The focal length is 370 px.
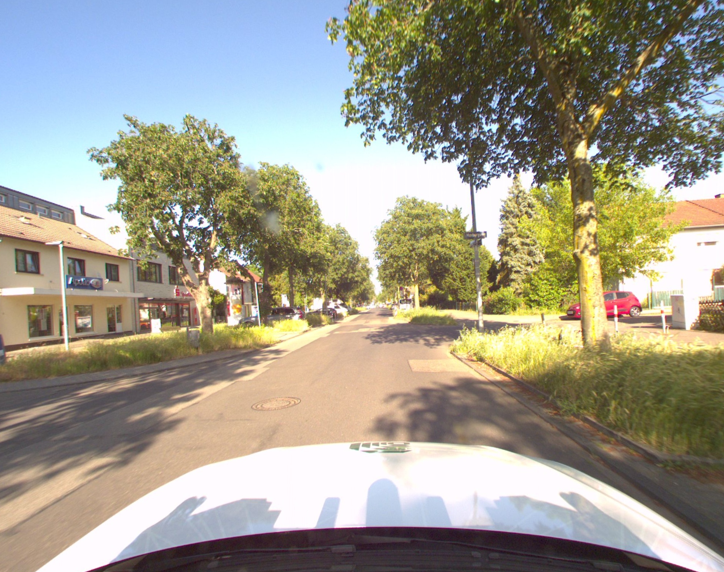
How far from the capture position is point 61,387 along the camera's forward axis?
949 centimetres

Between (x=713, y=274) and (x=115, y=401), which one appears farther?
(x=713, y=274)

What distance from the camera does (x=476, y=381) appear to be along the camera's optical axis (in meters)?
6.90

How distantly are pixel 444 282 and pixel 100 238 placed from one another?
3430 cm

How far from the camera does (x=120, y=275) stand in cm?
3007

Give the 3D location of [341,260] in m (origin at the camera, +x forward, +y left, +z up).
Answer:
(47.02, 2.35, 3.16)

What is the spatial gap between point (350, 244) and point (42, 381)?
1679 inches

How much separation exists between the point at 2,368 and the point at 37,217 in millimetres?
21890

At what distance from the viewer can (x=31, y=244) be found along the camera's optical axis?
879 inches

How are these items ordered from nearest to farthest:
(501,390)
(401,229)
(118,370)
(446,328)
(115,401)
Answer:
(501,390)
(115,401)
(118,370)
(446,328)
(401,229)

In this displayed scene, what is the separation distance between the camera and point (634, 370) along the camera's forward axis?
4137mm

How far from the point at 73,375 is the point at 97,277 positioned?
19.3m

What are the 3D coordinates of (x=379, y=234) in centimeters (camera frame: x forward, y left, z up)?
(3647, -189, 489)

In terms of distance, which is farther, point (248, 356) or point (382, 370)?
point (248, 356)

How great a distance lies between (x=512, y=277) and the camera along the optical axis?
140 feet

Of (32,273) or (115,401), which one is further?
(32,273)

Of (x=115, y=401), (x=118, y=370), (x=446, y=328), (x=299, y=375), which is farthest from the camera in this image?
(x=446, y=328)

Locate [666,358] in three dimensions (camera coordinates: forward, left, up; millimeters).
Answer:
(4748, -4078, -962)

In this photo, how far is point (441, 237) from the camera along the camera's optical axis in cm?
3483

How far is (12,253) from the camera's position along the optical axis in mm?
21052

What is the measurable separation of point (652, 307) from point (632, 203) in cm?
742

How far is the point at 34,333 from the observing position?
2432 centimetres

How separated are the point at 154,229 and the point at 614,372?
1629cm
